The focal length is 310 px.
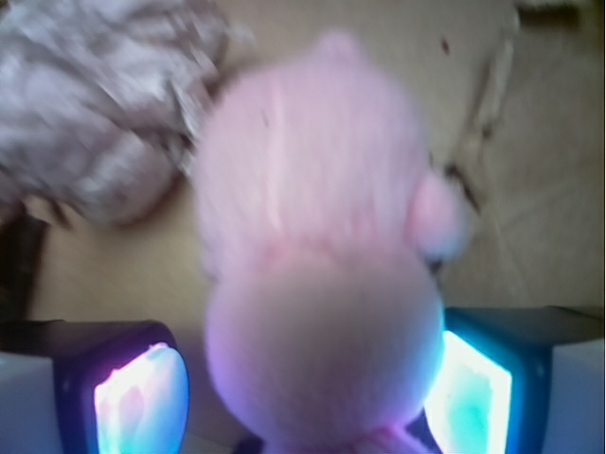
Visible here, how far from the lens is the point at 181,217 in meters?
0.081

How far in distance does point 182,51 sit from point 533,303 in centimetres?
10.0

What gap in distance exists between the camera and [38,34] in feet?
0.170

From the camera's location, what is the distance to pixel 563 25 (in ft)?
0.226

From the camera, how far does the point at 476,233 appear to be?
0.251 ft

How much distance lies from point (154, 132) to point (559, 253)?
10.0cm

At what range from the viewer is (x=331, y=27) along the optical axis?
0.083 metres

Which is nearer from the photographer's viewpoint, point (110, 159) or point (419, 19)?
point (110, 159)

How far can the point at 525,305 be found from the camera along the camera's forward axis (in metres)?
0.075

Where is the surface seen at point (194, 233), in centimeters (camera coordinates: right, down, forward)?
(-2.4, 0.0, 8.0)

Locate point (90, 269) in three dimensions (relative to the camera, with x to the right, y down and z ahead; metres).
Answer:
(-0.054, 0.010, 0.083)

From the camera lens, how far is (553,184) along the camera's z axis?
0.240 feet

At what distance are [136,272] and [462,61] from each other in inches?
4.04

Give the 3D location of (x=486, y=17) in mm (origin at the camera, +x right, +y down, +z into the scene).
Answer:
(54, -59, 78)

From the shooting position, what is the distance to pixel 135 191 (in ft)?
0.217

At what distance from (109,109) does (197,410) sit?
0.074m

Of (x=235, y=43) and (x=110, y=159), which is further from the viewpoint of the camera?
(x=235, y=43)

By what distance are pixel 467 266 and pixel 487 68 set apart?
0.052 metres

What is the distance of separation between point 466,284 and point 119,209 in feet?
0.276

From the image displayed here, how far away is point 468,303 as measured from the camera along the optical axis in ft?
0.251
